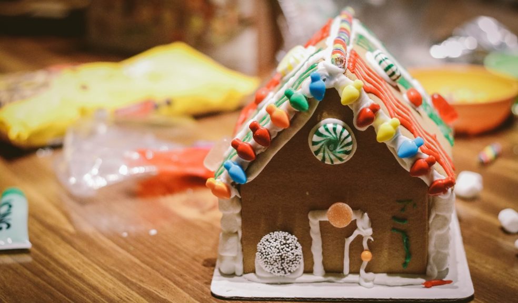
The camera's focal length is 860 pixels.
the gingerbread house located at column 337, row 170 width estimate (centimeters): 14.7
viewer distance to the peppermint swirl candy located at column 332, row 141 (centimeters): 47.5
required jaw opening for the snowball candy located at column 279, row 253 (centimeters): 2.6
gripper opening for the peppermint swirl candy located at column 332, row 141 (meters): 0.026
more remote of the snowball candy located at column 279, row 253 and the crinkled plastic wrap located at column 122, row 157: crinkled plastic wrap
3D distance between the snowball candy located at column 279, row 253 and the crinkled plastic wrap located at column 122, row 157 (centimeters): 20.7
